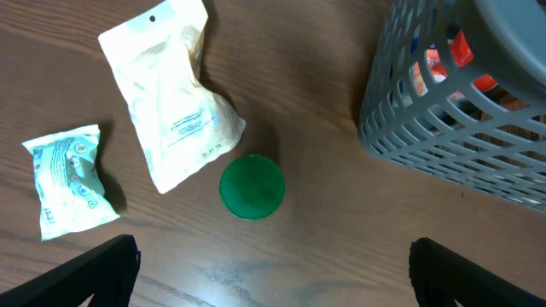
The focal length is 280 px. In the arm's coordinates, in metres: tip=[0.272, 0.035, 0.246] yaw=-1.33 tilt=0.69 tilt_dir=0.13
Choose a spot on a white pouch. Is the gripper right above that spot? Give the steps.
White pouch: pixel (171, 101)
Where the gripper would land: (255, 228)
Offset right in the picture ≈ -0.107 m
Offset up in the picture ≈ 0.149 m
Picture right, in the arm's axes = (cos(yaw), sin(yaw)) = (cos(-1.33), sin(-1.33)) = (0.238, -0.971)
Picture up, in the arm's axes = (-sin(yaw), cos(yaw)) = (0.971, 0.238)
Move = offset right × picture right + offset up × picture up = -0.107 × (0.238, -0.971) + 0.149 × (0.971, 0.238) = (0.119, 0.139) m
New position = tip + move = (0.272, 0.035) + (0.119, 0.139) = (0.391, 0.174) m
Distance to move = √(0.119² + 0.139²) = 0.183 m
Lined up (within 0.02 m)? 0.183 ≥ 0.02, so no
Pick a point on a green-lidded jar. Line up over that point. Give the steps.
Green-lidded jar: pixel (252, 185)
Where the gripper would land: (255, 228)
Offset right in the picture ≈ -0.007 m
Offset up in the picture ≈ 0.044 m
Picture right, in the arm's axes = (cos(yaw), sin(yaw)) = (cos(-1.33), sin(-1.33)) = (0.238, -0.971)
Picture up, in the arm's axes = (-sin(yaw), cos(yaw)) = (0.971, 0.238)
Move = offset right × picture right + offset up × picture up = -0.007 × (0.238, -0.971) + 0.044 × (0.971, 0.238) = (0.041, 0.017) m
New position = tip + move = (0.272, 0.035) + (0.041, 0.017) = (0.313, 0.052) m
Distance to move = √(0.041² + 0.017²) = 0.044 m
Lined up already (within 0.02 m)? 0.044 ≥ 0.02, so no
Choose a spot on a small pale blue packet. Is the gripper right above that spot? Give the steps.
Small pale blue packet: pixel (66, 177)
Where the gripper would land: (255, 228)
Offset right in the picture ≈ -0.204 m
Offset up in the picture ≈ 0.051 m
Picture right, in the arm's axes = (cos(yaw), sin(yaw)) = (cos(-1.33), sin(-1.33)) = (0.238, -0.971)
Picture up, in the arm's axes = (-sin(yaw), cos(yaw)) = (0.971, 0.238)
Move = offset right × picture right + offset up × picture up = -0.204 × (0.238, -0.971) + 0.051 × (0.971, 0.238) = (0.001, 0.210) m
New position = tip + move = (0.272, 0.035) + (0.001, 0.210) = (0.273, 0.245) m
Distance to move = √(0.001² + 0.210²) = 0.210 m
Lined up (within 0.02 m)? 0.210 ≥ 0.02, so no
